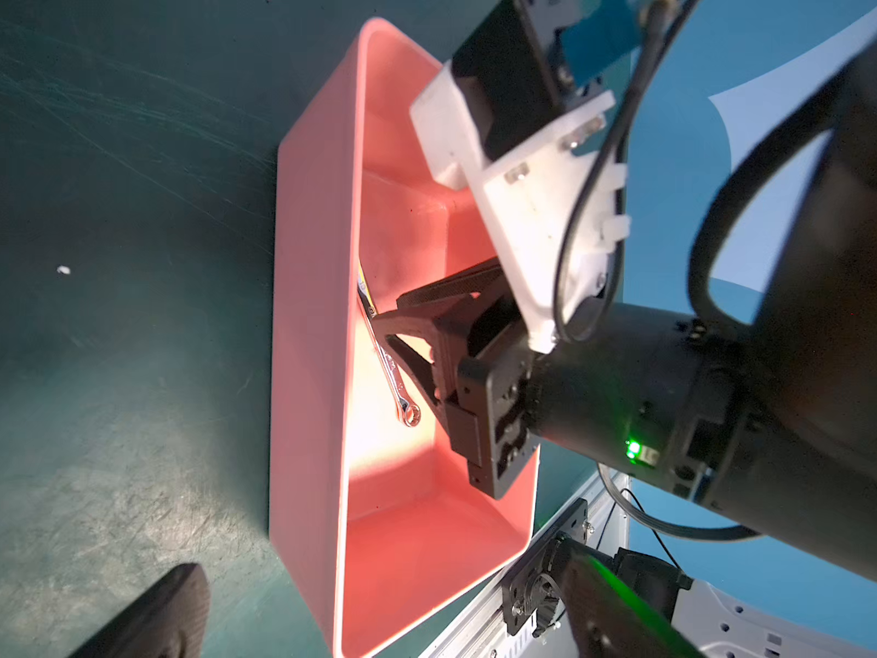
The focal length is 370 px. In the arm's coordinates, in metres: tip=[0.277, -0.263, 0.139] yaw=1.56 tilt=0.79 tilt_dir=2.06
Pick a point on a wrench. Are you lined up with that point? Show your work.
Wrench: at (407, 407)
Where the gripper would land, going straight down: (227, 424)
Gap right in the picture ≈ 0.122 m
Gap up in the picture ≈ -0.015 m (measured parallel to the ground, though from here the point appears above the landing spot)
Picture right, in the arm's axes = (cos(yaw), sin(yaw)) = (cos(1.56), sin(1.56)) = (0.011, 1.000)
Picture up, in the arm's axes = (-sin(yaw), cos(yaw)) = (-1.000, 0.011)
Move = gap right · picture right + gap up · picture up = 0.122 · (0.011, 1.000) + (-0.015) · (-1.000, 0.011) = (0.016, 0.122) m
Goal = tip + move = (0.277, -0.263) + (0.016, 0.122) = (0.293, -0.141) m
Length of the move = √(0.016² + 0.122²) = 0.123 m
Lined up (within 0.02 m)? 0.123 ≥ 0.02, so no
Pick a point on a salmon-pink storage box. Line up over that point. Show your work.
Salmon-pink storage box: at (389, 535)
Where the gripper would land, going straight down: (227, 424)
Gap right in the picture ≈ 0.086 m
Gap up in the picture ≈ -0.081 m
Picture right, in the arm's axes = (cos(yaw), sin(yaw)) = (cos(1.56), sin(1.56)) = (0.011, 1.000)
Picture up, in the arm's axes = (-sin(yaw), cos(yaw)) = (-1.000, 0.011)
Move = gap right · picture right + gap up · picture up = 0.086 · (0.011, 1.000) + (-0.081) · (-1.000, 0.011) = (0.082, 0.085) m
Goal = tip + move = (0.277, -0.263) + (0.082, 0.085) = (0.359, -0.178) m
Length of the move = √(0.082² + 0.085²) = 0.118 m
Lined up to begin with (within 0.02 m)? 0.118 ≥ 0.02, so no
